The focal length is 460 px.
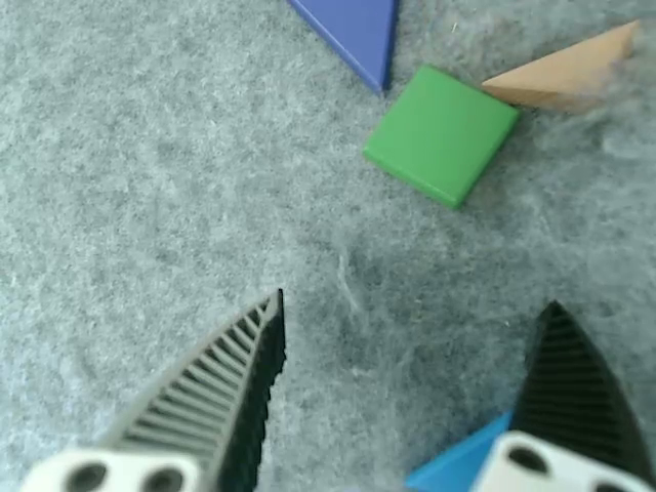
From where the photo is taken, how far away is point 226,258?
16.5 cm

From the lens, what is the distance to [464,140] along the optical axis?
14.1 centimetres

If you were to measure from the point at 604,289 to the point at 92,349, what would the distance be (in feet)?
0.563

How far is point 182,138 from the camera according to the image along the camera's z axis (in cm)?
17.8

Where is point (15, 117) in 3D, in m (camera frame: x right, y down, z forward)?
(-0.136, -0.056, 0.202)

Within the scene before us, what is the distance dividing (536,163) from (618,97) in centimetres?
3.1

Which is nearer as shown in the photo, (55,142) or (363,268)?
(363,268)

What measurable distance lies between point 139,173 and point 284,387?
0.099m

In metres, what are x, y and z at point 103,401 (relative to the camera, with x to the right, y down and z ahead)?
(-0.080, 0.055, 0.166)

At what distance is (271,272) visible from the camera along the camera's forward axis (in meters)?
0.159

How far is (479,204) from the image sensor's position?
14.6 centimetres

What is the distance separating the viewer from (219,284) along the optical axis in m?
0.163

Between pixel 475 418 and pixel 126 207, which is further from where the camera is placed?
pixel 126 207

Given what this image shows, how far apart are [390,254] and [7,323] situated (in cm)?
15.2

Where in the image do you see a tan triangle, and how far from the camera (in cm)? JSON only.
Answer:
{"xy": [569, 72], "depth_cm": 13.8}

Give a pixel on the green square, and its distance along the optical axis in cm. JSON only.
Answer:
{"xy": [441, 134], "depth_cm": 14.3}

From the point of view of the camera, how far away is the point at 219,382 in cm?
9.3

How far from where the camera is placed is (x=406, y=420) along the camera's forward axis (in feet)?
0.460

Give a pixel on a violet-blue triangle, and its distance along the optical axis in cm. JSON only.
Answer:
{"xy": [354, 25], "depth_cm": 15.8}

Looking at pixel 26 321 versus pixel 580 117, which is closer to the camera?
pixel 580 117
